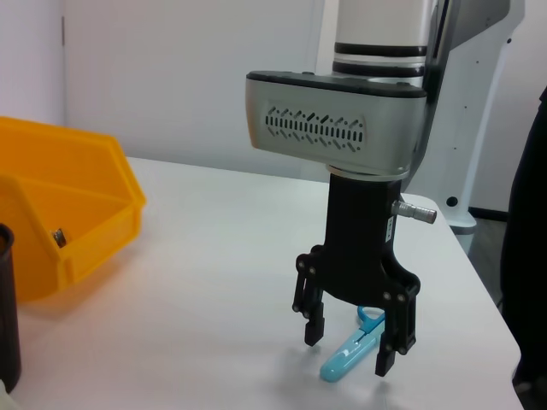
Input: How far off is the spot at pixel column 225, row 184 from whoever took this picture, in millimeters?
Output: 786 mm
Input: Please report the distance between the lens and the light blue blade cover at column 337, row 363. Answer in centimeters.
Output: 41 cm
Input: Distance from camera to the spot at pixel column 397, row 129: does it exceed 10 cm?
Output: yes
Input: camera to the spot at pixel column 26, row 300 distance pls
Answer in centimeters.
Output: 44 cm
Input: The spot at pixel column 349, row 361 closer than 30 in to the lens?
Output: yes
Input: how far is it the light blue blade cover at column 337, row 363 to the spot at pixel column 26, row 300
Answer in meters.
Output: 0.26 m
